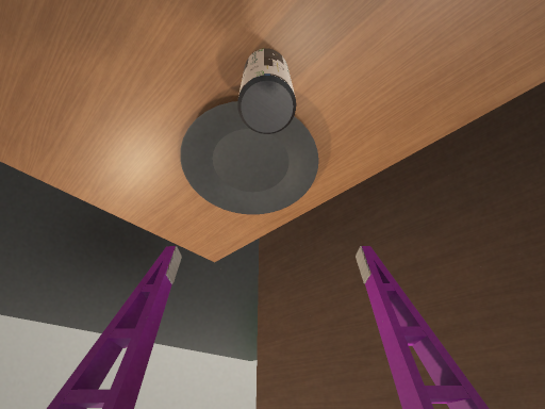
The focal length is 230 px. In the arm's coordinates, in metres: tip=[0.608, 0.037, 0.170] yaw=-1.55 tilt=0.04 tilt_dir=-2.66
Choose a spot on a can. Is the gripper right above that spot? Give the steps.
Can: pixel (266, 93)
Where the gripper would land: (266, 109)
Gap right in the picture ≈ 0.000 m
Gap up in the picture ≈ 0.017 m
Picture right, in the arm's axes = (cos(yaw), sin(yaw)) = (cos(-1.55), sin(-1.55)) = (0.021, -1.000)
Picture up, in the arm's axes = (-sin(yaw), cos(yaw)) = (1.000, 0.021)
Move = gap right · picture right + gap up · picture up = 0.000 · (0.021, -1.000) + 0.017 · (1.000, 0.021) = (0.017, 0.000) m
Target = tip + move = (0.608, 0.037) + (0.017, 0.000) = (0.625, 0.037) m
Distance to move = √(0.017² + 0.000²) = 0.017 m
Lined up (within 0.02 m)? 0.017 < 0.02, so yes
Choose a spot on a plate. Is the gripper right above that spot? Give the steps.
Plate: pixel (247, 162)
Where the gripper would land: (266, 109)
Gap right in the picture ≈ -0.037 m
Gap up in the picture ≈ -0.155 m
Picture right, in the arm's axes = (cos(yaw), sin(yaw)) = (cos(-1.55), sin(-1.55)) = (0.021, -1.000)
Picture up, in the arm's axes = (-sin(yaw), cos(yaw)) = (1.000, 0.021)
Move = gap right · picture right + gap up · picture up = -0.037 · (0.021, -1.000) + (-0.155) · (1.000, 0.021) = (-0.156, 0.034) m
Target = tip + move = (0.608, 0.037) + (-0.156, 0.034) = (0.452, 0.071) m
Distance to move = √((-0.156)² + 0.034²) = 0.160 m
Lined up (within 0.02 m)? 0.160 ≥ 0.02, so no
